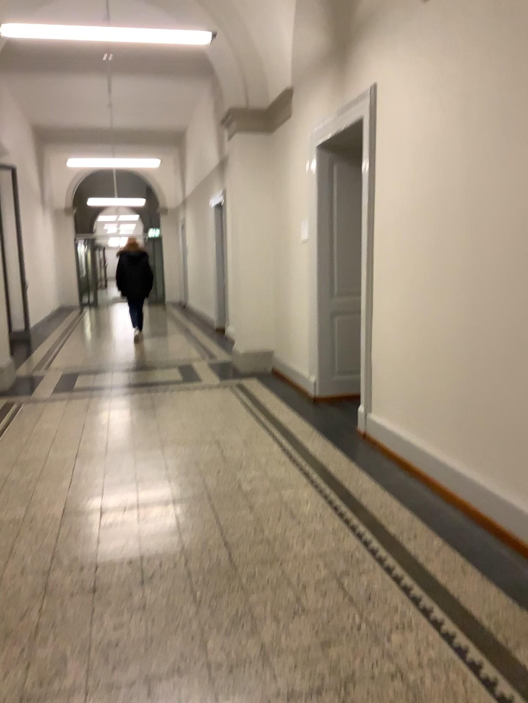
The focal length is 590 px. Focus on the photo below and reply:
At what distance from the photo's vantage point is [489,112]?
280cm

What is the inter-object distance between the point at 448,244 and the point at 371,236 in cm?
84

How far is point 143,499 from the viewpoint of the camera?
334 cm

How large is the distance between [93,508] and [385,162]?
279cm

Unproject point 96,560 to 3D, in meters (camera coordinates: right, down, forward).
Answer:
(-0.76, 0.99, 2.67)

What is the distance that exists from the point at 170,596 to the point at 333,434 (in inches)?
87.7

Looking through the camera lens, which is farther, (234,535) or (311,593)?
(234,535)

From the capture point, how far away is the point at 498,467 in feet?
9.41

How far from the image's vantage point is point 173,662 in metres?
2.00

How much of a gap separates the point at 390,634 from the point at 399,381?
6.47 feet

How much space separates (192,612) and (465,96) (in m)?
2.73

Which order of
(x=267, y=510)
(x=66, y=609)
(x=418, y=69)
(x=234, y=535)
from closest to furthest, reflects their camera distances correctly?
(x=66, y=609) < (x=234, y=535) < (x=267, y=510) < (x=418, y=69)

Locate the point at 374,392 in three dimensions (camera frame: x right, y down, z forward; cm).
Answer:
(78, 35, 413)

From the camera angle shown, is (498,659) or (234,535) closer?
(498,659)

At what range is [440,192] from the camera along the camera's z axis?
127 inches

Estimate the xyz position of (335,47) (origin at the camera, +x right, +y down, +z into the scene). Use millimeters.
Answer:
(599, -2451, 4824)

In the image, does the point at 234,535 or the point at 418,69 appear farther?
the point at 418,69

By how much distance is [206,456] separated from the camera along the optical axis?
3.97 meters

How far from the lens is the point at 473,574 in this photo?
8.13ft

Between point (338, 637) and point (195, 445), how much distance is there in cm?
225

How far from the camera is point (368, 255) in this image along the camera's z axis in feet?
13.1

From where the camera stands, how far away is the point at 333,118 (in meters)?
4.60

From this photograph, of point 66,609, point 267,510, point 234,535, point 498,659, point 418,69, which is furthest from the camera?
point 418,69
